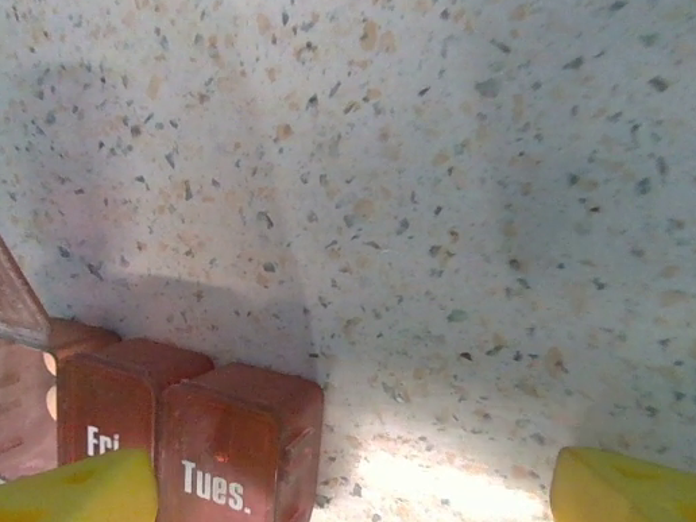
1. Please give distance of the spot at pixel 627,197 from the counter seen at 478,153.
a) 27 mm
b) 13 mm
a)
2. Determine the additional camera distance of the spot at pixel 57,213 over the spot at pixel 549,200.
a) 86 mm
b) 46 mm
b)
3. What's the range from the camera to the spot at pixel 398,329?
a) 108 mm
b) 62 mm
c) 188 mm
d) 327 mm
a)
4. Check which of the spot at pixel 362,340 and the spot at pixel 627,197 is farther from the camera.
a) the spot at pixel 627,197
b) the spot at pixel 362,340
b)
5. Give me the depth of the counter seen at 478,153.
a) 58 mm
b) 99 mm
b)
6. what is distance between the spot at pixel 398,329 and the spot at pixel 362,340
8 mm
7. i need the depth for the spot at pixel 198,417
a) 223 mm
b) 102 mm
b)
